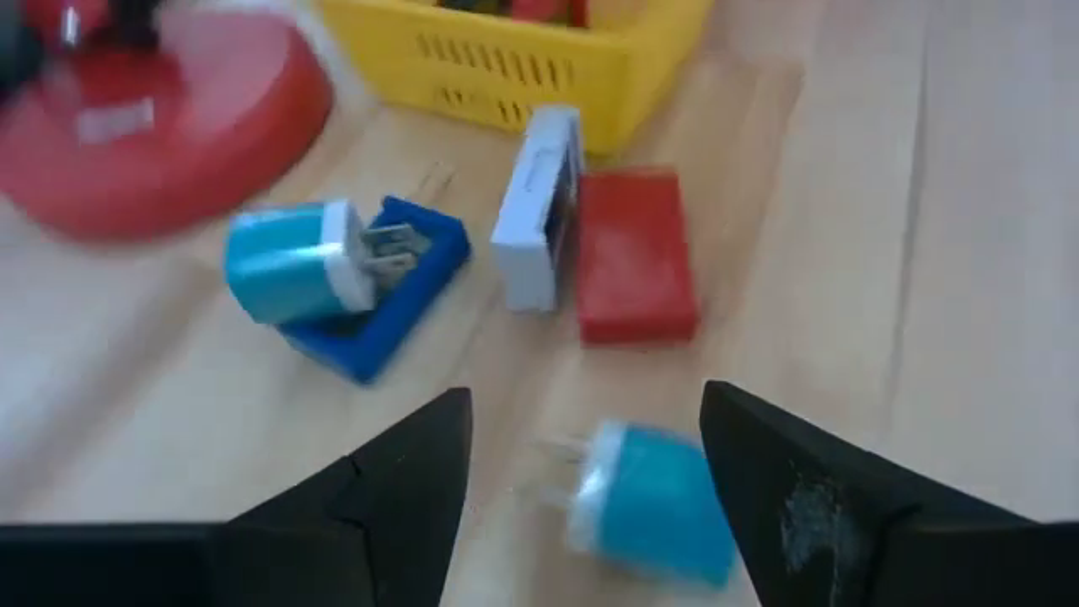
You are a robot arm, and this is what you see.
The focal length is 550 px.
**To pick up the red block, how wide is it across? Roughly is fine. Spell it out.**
Three centimetres.

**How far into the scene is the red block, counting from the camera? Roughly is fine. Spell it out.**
Seventeen centimetres.

